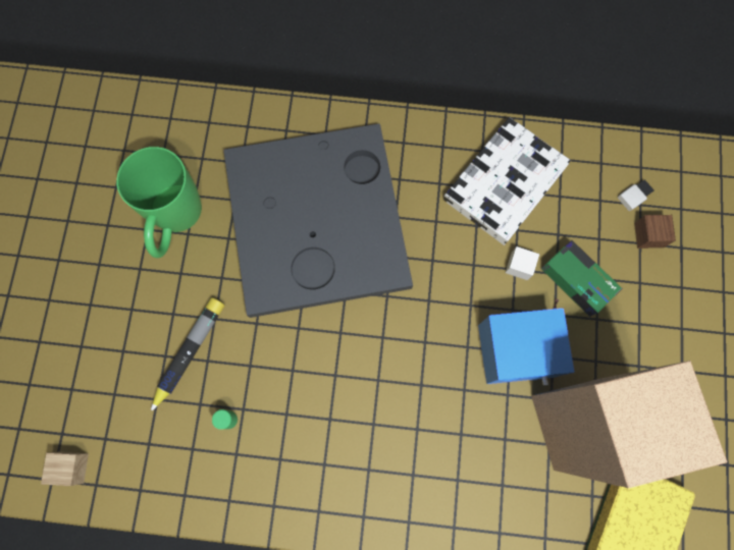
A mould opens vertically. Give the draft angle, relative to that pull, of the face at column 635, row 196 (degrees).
89°
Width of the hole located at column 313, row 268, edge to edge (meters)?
0.051 m
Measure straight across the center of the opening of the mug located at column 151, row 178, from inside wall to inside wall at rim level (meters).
0.070 m
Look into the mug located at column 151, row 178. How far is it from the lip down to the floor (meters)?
0.090 m
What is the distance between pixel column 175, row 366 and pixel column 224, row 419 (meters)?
0.086 m
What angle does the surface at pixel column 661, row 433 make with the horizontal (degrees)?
0°
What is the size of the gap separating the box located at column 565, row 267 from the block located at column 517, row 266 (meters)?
0.011 m
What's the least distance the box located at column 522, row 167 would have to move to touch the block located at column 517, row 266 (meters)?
0.012 m
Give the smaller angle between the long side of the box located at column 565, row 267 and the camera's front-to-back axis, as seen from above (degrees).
43°
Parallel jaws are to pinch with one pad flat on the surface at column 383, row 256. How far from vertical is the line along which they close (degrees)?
0°
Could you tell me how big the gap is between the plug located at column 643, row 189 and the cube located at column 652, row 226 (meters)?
0.015 m
